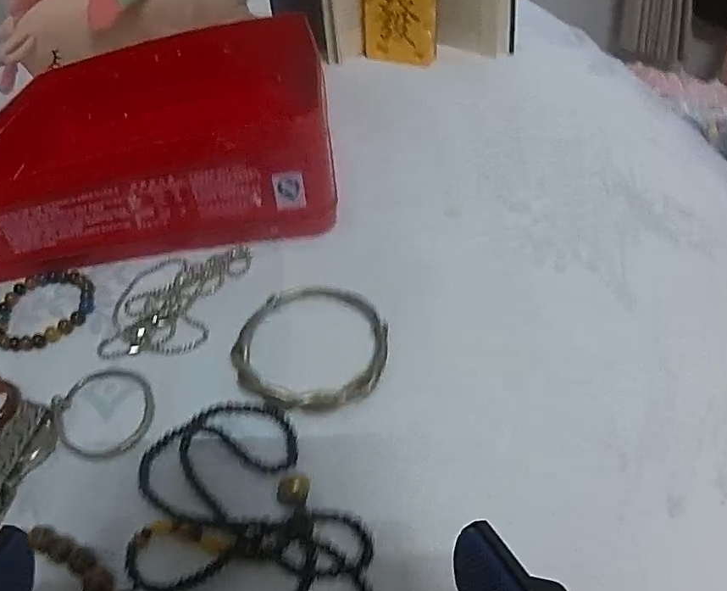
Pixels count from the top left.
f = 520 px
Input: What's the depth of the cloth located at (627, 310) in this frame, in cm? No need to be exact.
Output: About 24 cm.
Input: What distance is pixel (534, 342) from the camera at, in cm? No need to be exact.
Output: Approximately 22 cm.
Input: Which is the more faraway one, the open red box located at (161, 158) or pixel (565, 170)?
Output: That's pixel (565, 170).
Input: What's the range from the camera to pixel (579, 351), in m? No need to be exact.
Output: Pixel (579, 351) sits about 0.22 m away.
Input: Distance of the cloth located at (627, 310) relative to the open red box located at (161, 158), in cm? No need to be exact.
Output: Somewhere around 24 cm.
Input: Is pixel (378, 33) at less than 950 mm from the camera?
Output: yes
